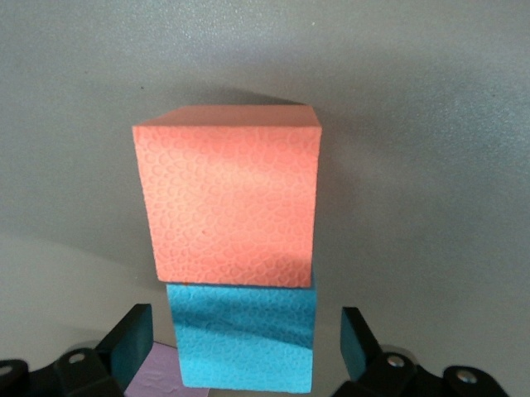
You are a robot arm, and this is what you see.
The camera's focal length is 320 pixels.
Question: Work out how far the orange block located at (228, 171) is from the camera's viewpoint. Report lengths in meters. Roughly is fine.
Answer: The depth is 0.10 m.

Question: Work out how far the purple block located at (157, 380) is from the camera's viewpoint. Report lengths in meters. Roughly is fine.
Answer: The depth is 0.20 m.

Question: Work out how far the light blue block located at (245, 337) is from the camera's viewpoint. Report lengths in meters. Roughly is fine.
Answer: The depth is 0.13 m.

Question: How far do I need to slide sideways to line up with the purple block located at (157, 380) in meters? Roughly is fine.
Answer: Something like 0.06 m to the left.

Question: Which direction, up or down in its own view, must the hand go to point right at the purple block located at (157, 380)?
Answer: Move the hand down.

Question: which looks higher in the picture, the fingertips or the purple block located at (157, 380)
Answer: In the picture, the fingertips appear higher than the purple block located at (157, 380).

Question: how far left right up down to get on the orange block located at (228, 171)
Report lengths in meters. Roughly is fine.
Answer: Jog 0.00 m to the left and 0.08 m up.

